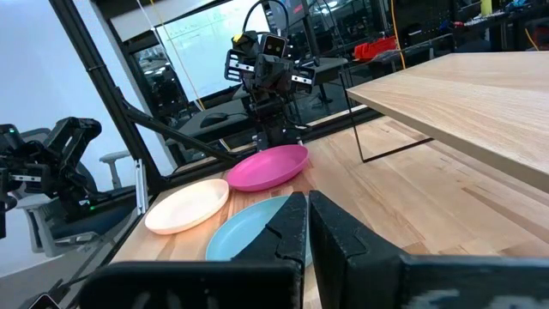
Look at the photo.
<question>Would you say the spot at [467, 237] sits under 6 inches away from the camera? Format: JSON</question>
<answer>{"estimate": false}</answer>
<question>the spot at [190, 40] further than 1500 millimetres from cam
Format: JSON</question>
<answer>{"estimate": true}</answer>
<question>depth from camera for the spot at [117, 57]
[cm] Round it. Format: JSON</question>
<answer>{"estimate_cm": 325}</answer>
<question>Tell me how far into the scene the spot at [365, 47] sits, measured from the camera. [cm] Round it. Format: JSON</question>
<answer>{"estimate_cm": 276}</answer>
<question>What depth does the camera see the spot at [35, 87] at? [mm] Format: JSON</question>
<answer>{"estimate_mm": 2565}</answer>
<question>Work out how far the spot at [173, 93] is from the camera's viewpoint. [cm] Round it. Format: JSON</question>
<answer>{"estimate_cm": 355}</answer>
